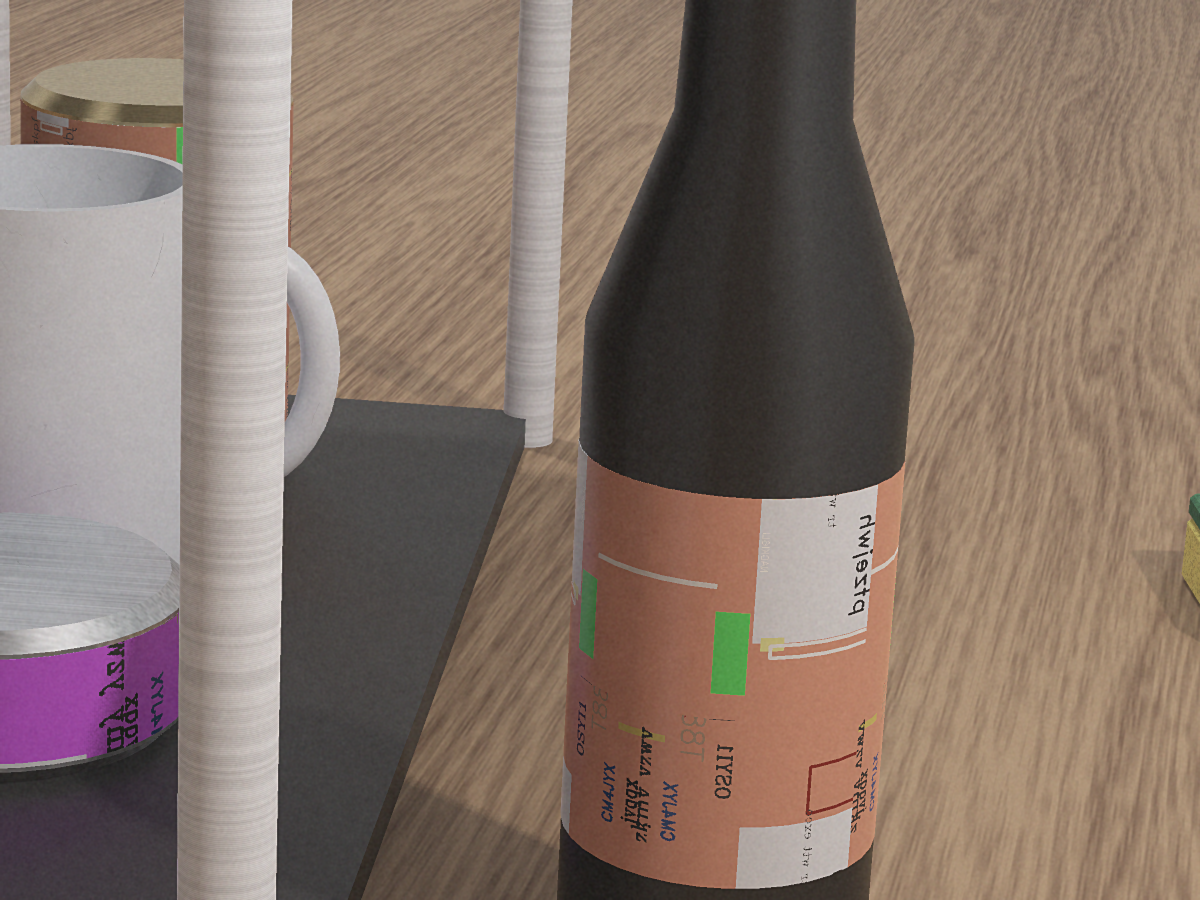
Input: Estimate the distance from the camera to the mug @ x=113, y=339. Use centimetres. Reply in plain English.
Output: The camera's distance to the mug @ x=113, y=339 comes out to 75.8 cm.
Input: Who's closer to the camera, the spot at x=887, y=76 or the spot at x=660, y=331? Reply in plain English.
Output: Of the spot at x=887, y=76 and the spot at x=660, y=331, the camera is closer to the spot at x=660, y=331.
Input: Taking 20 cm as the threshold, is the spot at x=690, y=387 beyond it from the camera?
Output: Yes.
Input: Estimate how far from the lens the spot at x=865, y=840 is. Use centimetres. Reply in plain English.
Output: The camera's distance to the spot at x=865, y=840 comes out to 58.3 cm.
